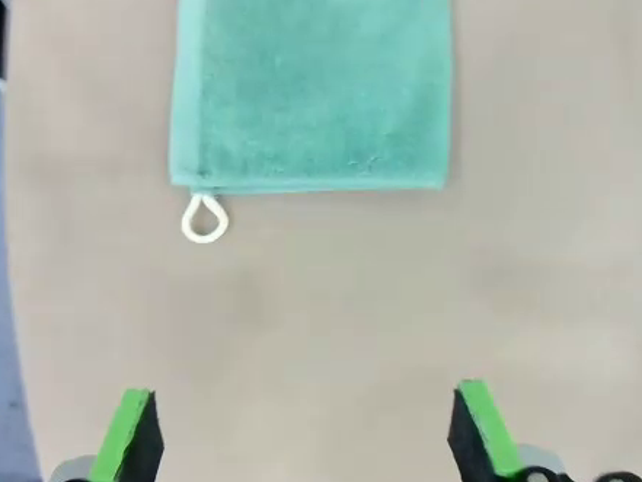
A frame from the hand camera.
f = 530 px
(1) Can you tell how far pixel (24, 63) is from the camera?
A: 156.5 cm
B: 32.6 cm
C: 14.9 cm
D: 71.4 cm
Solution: B
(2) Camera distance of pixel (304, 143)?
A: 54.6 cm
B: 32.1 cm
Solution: B
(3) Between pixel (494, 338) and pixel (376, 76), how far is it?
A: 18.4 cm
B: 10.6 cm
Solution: A
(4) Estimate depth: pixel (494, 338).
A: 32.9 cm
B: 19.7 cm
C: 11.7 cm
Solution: A
